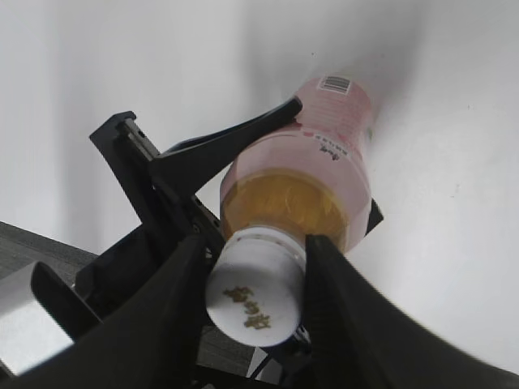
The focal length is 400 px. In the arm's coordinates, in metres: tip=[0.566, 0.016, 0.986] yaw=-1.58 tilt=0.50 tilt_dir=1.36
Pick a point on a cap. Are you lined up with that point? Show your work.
Cap: pixel (253, 293)
Where the gripper would land: (257, 263)
Gap right in the picture ~ 0.004 m
Gap up in the picture ~ -0.002 m
Picture right, in the arm's axes = (cos(yaw), sin(yaw)) = (cos(-1.58), sin(-1.58)) = (-0.009, -1.000)
Picture up, in the arm's axes = (-sin(yaw), cos(yaw)) = (1.000, -0.009)
Move = gap right * picture right + gap up * picture up = 0.004 * (-0.009, -1.000) + (-0.002) * (1.000, -0.009) = (-0.002, -0.004) m
New position = tip + move = (0.566, 0.016) + (-0.002, -0.004) = (0.564, 0.012) m
Distance to move = sqrt((-0.002)**2 + (-0.004)**2) = 0.004 m
Lined up (within 0.02 m)? 0.004 < 0.02, so yes
